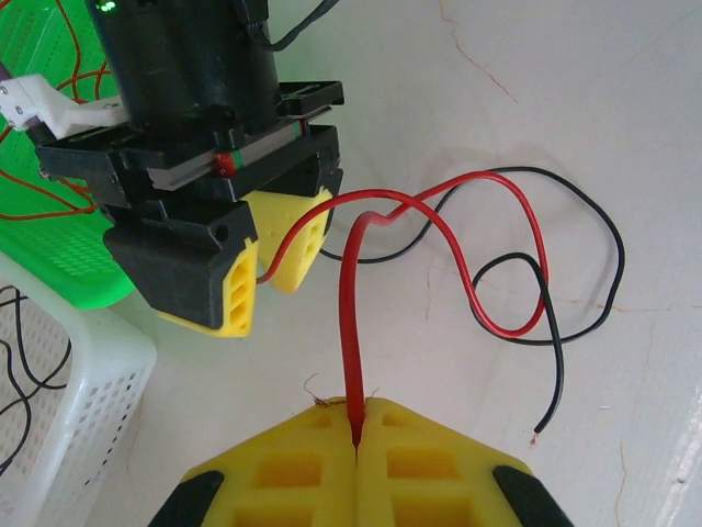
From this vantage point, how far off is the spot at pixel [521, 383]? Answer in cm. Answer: Approximately 27 centimetres.
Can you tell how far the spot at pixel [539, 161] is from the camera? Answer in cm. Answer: Approximately 28 centimetres.
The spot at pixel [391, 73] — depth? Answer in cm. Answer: Approximately 32 centimetres.
